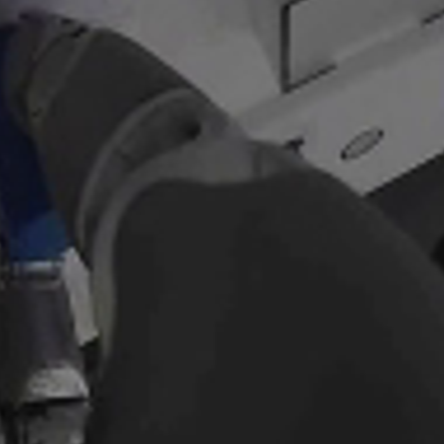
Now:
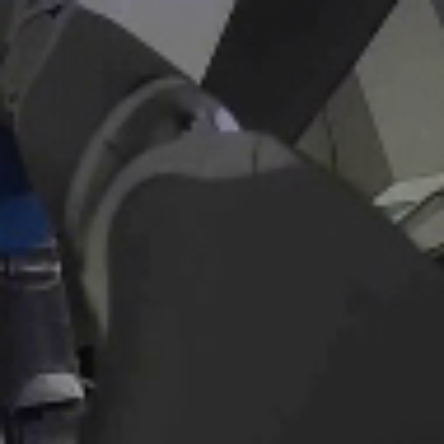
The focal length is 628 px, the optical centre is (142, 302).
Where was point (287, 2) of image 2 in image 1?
out of view
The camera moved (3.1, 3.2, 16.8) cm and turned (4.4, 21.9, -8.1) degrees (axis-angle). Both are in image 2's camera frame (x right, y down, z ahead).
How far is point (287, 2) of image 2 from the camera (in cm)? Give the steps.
In image 1: out of view, so can't triangulate
Depth ≈ 20.4 cm
